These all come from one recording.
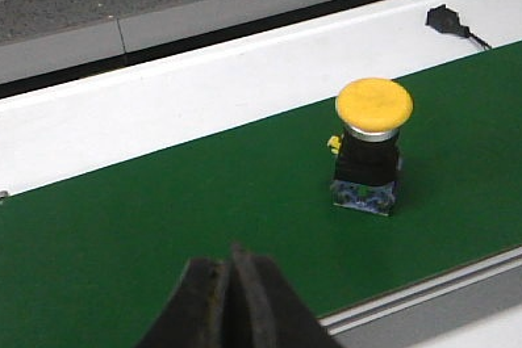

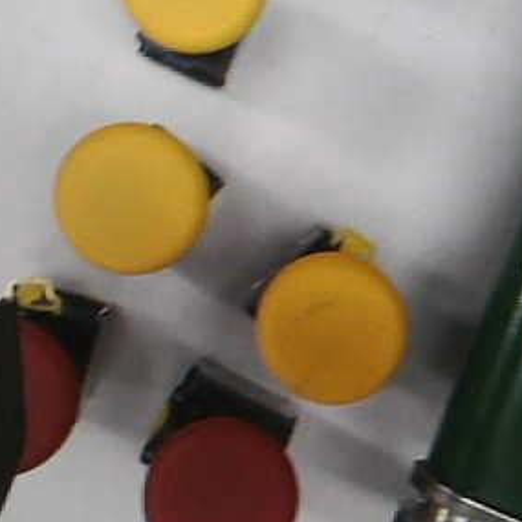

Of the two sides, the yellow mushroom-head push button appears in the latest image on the left.
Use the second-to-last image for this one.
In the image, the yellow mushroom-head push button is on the right.
